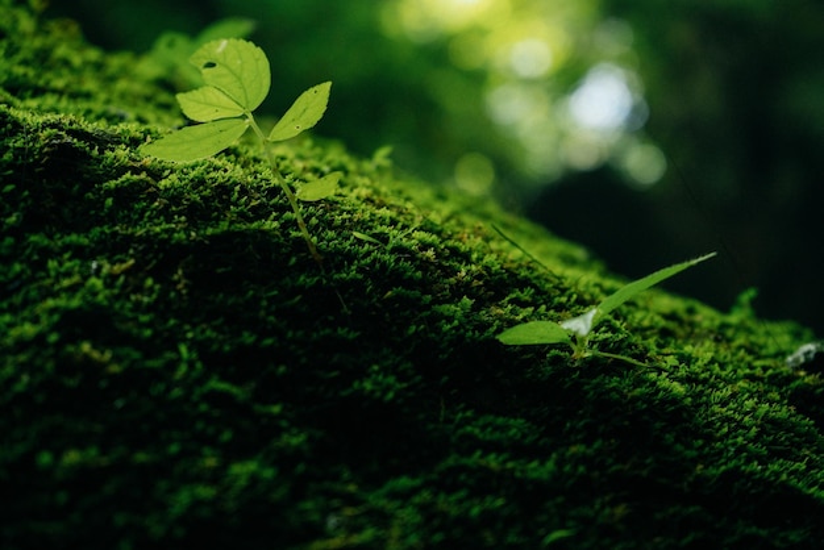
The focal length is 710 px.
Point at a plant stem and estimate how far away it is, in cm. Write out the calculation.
Location: (286, 190)
Edge pixels: (249, 113), (321, 269)
Apparent size = √((321 - 249)² + (269 - 113)²) = 172 px
Real size ≈ 4.4 cm
Depth = focal length × real size / apparent size = 710 × 4.4 / 172 = 18.2 cm
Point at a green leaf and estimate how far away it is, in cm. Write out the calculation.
Location: (643, 286)
Edge pixels: (592, 323), (715, 253)
Apparent size = √((715 - 592)² + (323 - 253)²) = 142 px
Real size ≈ 3.5 cm
Depth = focal length × real size / apparent size = 710 × 3.5 / 142 = 17.5 cm
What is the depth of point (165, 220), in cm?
17.8
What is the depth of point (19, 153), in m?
0.180
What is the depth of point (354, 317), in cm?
17.4
